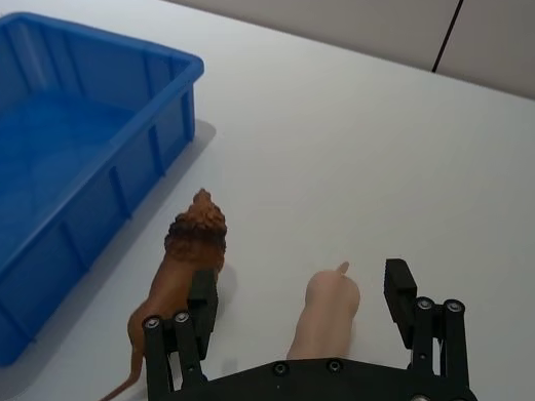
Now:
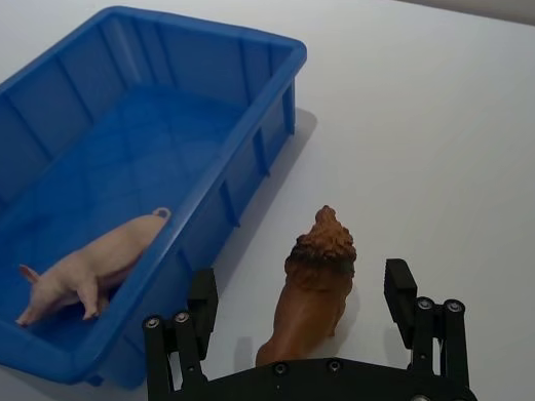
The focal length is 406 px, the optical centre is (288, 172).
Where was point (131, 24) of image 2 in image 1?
[39, 30]
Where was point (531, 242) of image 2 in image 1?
[388, 235]
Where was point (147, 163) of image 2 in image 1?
[44, 161]
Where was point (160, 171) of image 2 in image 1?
[57, 169]
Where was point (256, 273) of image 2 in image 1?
[143, 260]
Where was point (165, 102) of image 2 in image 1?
[70, 107]
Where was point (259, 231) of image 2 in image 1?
[150, 224]
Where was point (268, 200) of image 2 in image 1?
[162, 197]
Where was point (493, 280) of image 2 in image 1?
[355, 265]
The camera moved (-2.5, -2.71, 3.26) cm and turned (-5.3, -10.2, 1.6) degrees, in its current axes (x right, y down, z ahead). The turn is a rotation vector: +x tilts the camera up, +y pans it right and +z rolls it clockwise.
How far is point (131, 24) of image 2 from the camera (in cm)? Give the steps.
In image 1: (39, 30)
Lens distortion: small
With the camera's turn undone = (39, 30) rotated by (5.3, 10.2, -1.6) degrees = (119, 7)
Parallax in y = 7 - 24 = -17 px
Pixels from centre = 7 - 172 = -165 px
Depth = (focal length × move down - pixels from centre × move ahead) / parallax = (406 × (-2.71) - (-165) × 3.26) / (-17) = (-1100.26 - (-537.9)) / (-17) = -562.36 / (-17) = 33.1 cm
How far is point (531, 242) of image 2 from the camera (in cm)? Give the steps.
In image 1: (388, 235)
Lens distortion: small
With the camera's turn undone = (388, 235) rotated by (5.3, 10.2, -1.6) degrees = (469, 196)
Parallax in x = 469 - 531 = -62 px
Pixels from centre = 469 - 288 = 181 px
Depth = (focal length × move right - pixels from centre × move ahead) / parallax = (406 × (-2.5) - 181 × 3.26) / (-62) = (-1015 - 590.06) / (-62) = -1605.06 / (-62) = 25.9 cm
